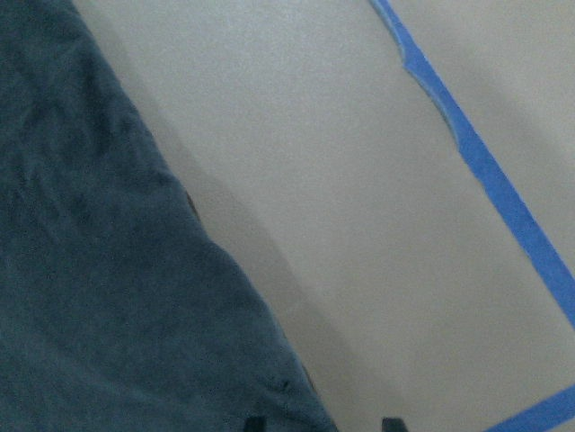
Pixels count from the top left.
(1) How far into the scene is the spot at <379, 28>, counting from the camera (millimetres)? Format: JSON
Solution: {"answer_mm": 177}
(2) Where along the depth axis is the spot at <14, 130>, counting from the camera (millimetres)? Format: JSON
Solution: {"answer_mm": 194}
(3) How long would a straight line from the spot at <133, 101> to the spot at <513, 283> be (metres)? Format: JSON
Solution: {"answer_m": 0.18}
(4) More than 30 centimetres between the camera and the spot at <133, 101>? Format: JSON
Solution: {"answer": false}
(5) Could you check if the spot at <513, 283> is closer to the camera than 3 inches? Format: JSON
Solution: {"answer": false}
